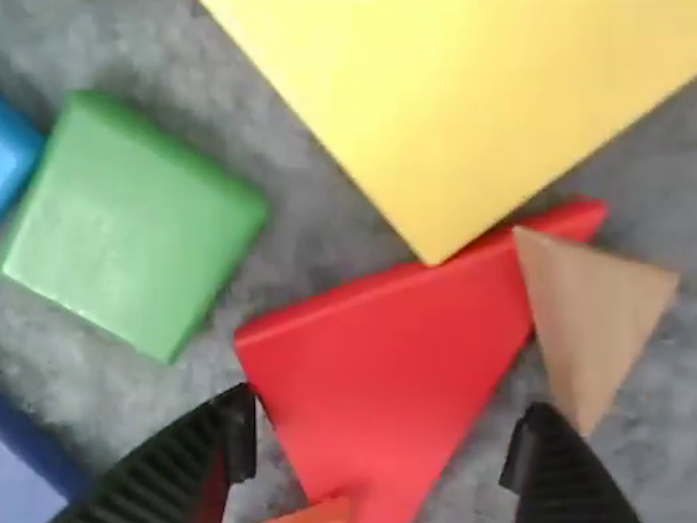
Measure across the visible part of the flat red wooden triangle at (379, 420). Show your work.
Actual size ≈ 5.1 cm
Edges: (292, 465), (516, 352)
Apparent size = sqrt((516 - 292)^2 + (465 - 352)^2) = 251 px
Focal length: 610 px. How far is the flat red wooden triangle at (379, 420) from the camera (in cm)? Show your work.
Depth = focal length * actual size / apparent size = 610 * 5.1 / 251 = 12.4 cm
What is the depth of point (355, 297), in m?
0.11
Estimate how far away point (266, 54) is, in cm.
9.8
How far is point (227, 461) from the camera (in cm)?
11.3
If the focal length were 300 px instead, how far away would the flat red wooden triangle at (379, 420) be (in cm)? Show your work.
Depth = focal length * actual size / apparent size = 300 * 5.1 / 251 = 6.1 cm
